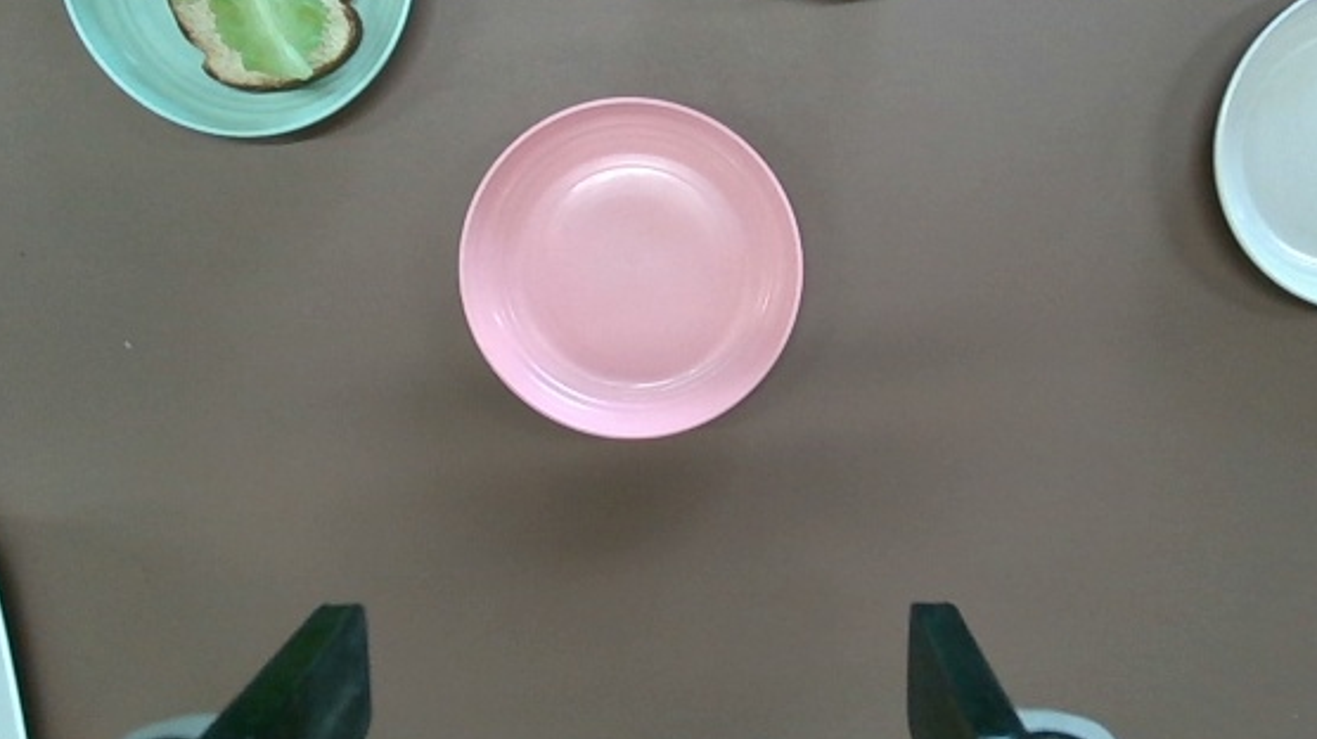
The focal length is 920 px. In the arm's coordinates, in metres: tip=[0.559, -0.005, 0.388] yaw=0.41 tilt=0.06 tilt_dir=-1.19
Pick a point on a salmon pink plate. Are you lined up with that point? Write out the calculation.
Salmon pink plate: pixel (633, 266)
Where the gripper would land: (683, 287)
Gap right in the picture: about -0.030 m
Gap up in the picture: about 0.013 m
Picture right, in the arm's axes = (cos(yaw), sin(yaw)) = (cos(0.41), sin(0.41)) = (0.917, 0.399)
Picture up, in the arm's axes = (-sin(yaw), cos(yaw)) = (-0.399, 0.917)
Move = gap right * picture right + gap up * picture up = -0.030 * (0.917, 0.399) + 0.013 * (-0.399, 0.917) = (-0.033, 0.000) m
Goal = tip + move = (0.559, -0.005) + (-0.033, 0.000) = (0.526, -0.005) m
Distance to move = sqrt((-0.033)^2 + 0.000^2) = 0.033 m
Lined up (within 0.02 m)? 0.033 >= 0.02, so no
